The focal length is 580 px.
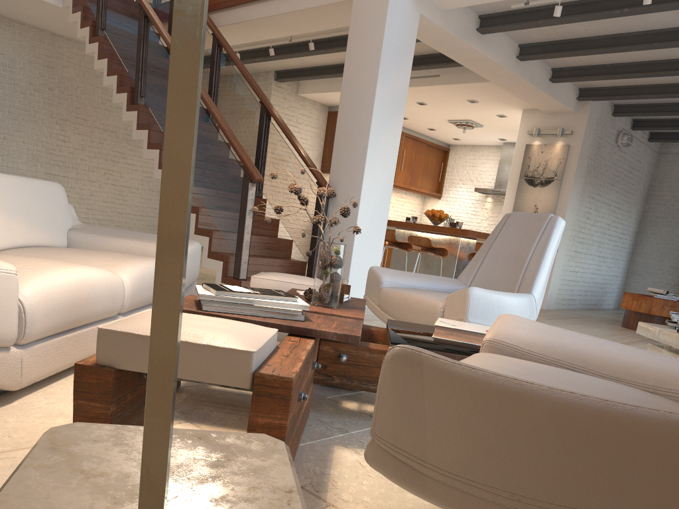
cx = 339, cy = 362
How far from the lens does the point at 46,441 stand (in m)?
0.50

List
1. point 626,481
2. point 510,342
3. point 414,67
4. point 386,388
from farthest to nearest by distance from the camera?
point 414,67 > point 510,342 > point 386,388 > point 626,481

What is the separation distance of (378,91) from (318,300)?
350 centimetres

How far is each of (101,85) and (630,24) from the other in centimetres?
741

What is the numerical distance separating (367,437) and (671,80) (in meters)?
7.32

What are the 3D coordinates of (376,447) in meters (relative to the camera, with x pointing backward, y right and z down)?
(-1.10, 0.07, 0.16)

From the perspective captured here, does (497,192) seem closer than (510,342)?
No

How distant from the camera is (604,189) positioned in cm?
900

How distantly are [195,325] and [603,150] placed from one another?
8.81 meters

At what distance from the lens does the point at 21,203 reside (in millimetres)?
2971

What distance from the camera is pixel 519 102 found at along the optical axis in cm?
820

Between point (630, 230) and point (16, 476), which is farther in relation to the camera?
point (630, 230)

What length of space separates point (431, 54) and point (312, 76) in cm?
218

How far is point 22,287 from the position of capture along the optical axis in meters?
1.90

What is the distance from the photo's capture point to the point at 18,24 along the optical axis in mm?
8014

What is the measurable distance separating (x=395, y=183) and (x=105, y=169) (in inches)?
212

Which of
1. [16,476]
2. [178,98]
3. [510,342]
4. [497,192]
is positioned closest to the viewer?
[178,98]

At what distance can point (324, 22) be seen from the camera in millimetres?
6274

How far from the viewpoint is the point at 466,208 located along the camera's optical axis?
12355 millimetres

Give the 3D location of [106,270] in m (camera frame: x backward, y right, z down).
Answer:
(-2.49, -1.00, -0.40)

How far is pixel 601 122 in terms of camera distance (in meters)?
8.29

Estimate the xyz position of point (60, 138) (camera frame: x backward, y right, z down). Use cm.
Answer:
(-876, -423, -340)
